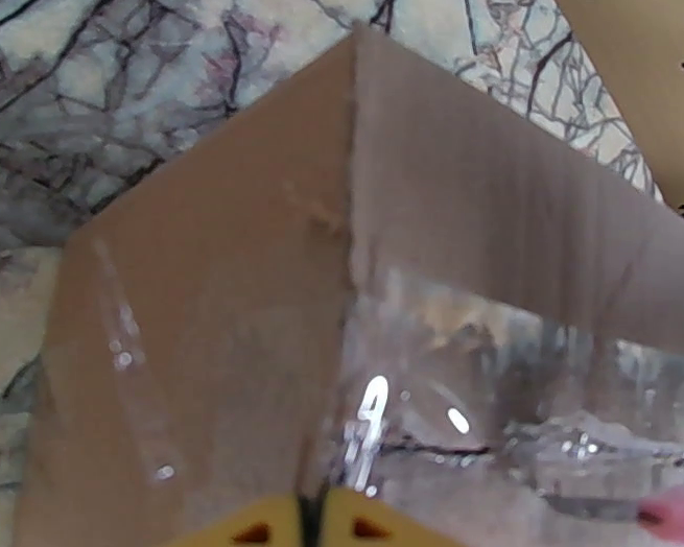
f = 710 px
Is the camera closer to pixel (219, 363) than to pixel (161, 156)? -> yes
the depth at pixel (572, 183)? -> 13.9 centimetres
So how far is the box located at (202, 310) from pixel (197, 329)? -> 0.4 centimetres
